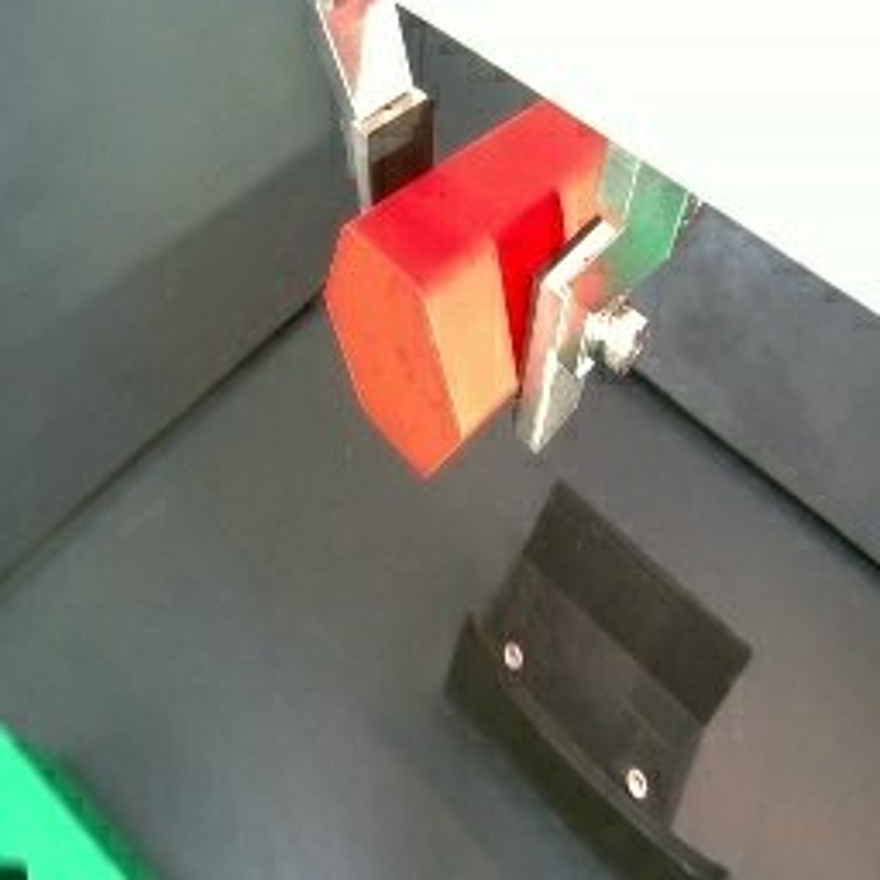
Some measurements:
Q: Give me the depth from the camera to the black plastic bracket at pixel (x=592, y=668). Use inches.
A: About 11.6 inches from the camera.
